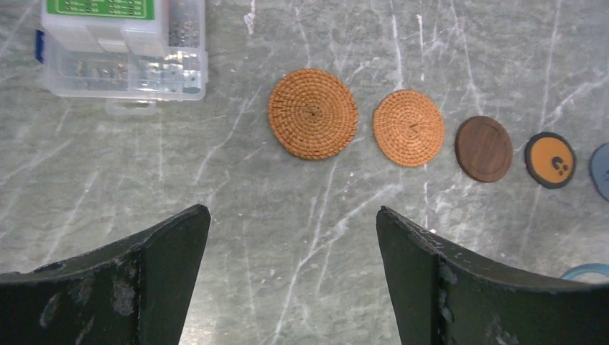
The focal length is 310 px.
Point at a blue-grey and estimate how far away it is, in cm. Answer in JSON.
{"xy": [602, 171], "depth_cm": 46.4}
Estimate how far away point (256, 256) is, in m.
0.34
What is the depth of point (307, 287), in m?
0.34
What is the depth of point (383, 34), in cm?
40.0
